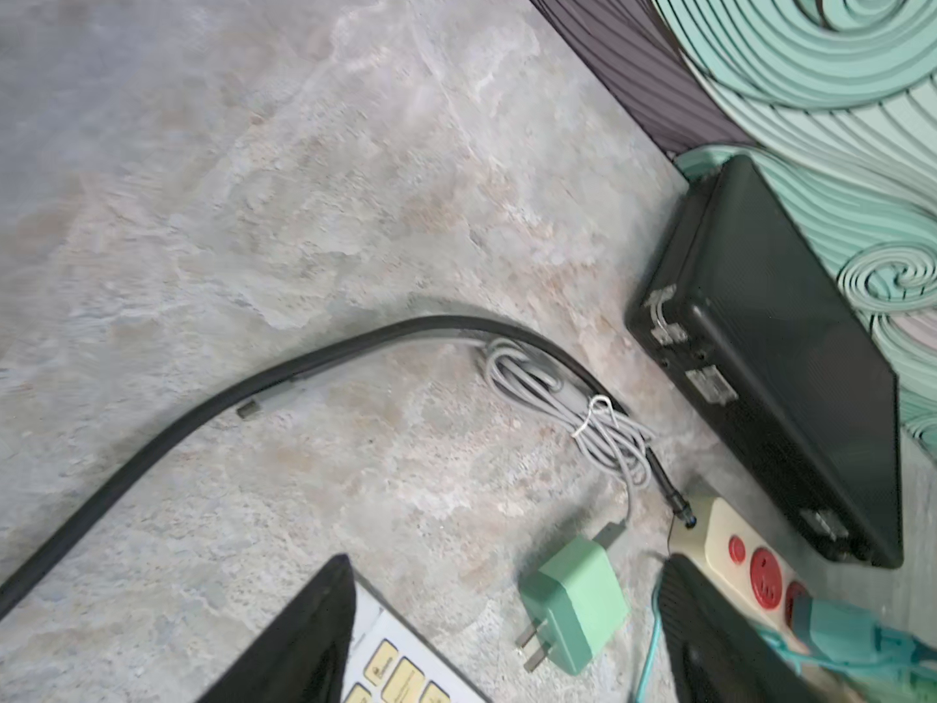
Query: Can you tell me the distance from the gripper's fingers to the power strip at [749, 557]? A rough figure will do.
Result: 28 cm
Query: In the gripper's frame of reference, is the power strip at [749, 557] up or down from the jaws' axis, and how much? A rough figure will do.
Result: 18 cm down
